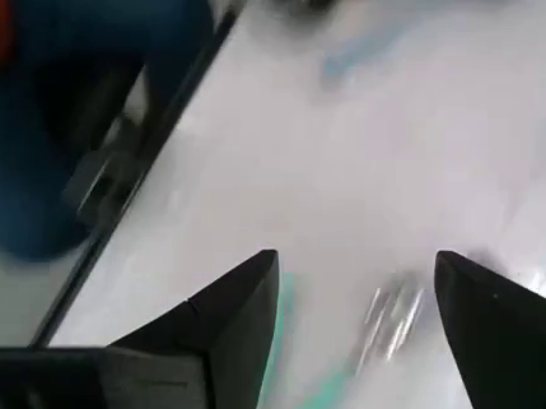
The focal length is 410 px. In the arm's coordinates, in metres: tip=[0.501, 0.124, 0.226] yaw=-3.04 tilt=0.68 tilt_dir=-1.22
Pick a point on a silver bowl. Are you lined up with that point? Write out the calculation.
Silver bowl: at (391, 314)
Spot straight below the gripper: (390, 304)
Offset right in the picture ≈ 0.000 m
Offset up in the picture ≈ -0.007 m
Picture right, in the arm's axes = (cos(yaw), sin(yaw)) = (cos(-3.04), sin(-3.04)) = (-0.995, -0.101)
Picture up, in the arm's axes = (-sin(yaw), cos(yaw)) = (0.101, -0.995)
Move = offset right × picture right + offset up × picture up = 0.000 × (-0.995, -0.101) + (-0.007) × (0.101, -0.995) = (-0.001, 0.007) m
Target = tip + move = (0.501, 0.124) + (-0.001, 0.007) = (0.500, 0.131) m
Distance to move = √((-0.001)² + 0.007²) = 0.007 m
Lined up (within 0.02 m)? 0.007 < 0.02, so yes
